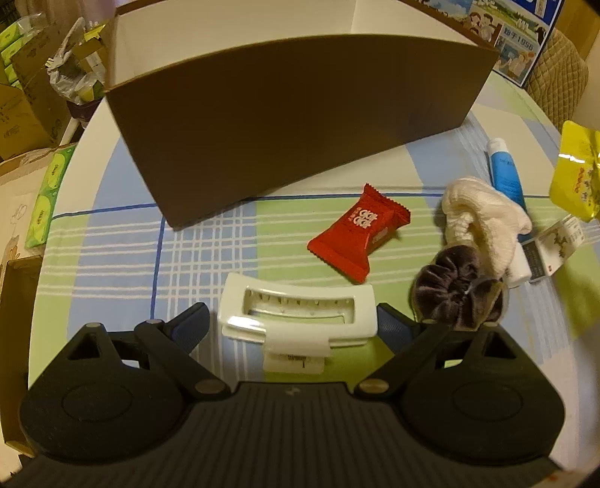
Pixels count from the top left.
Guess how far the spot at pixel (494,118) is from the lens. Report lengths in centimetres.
31.5

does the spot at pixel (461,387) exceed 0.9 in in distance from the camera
Yes.

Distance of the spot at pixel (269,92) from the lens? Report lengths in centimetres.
13.5

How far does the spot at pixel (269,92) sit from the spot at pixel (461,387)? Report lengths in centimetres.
15.1

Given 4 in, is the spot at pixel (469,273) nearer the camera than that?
No.

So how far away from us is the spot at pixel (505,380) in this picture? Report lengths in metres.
0.050

